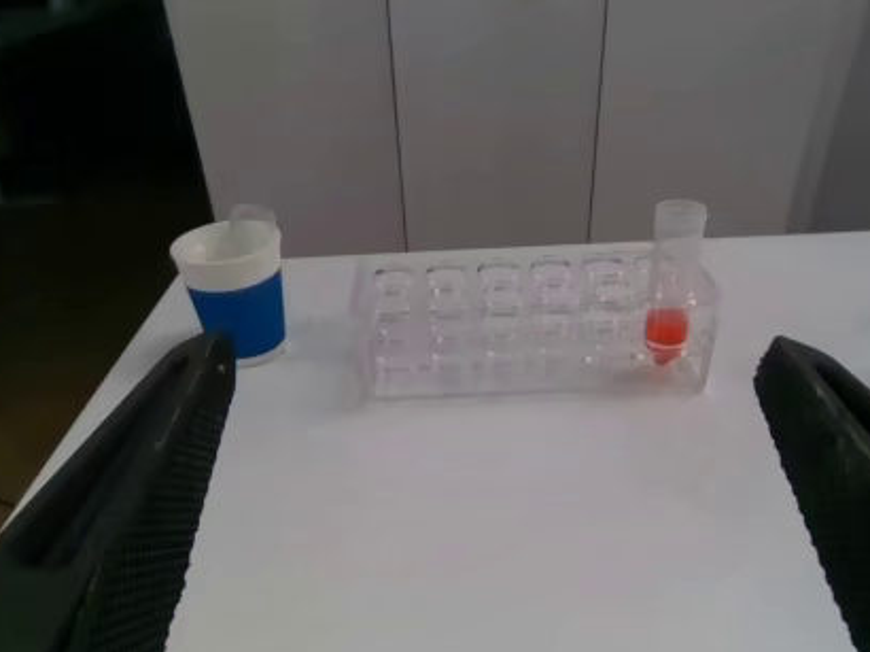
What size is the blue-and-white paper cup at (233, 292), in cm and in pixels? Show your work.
Real size ≈ 10.8 cm
Endpoints: (220, 222), (247, 363)
Size in the image = sqrt((247 - 220)^2 + (363 - 222)^2) = 144 px
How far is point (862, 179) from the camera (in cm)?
130.7
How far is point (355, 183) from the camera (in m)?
1.392
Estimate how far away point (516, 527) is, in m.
0.373
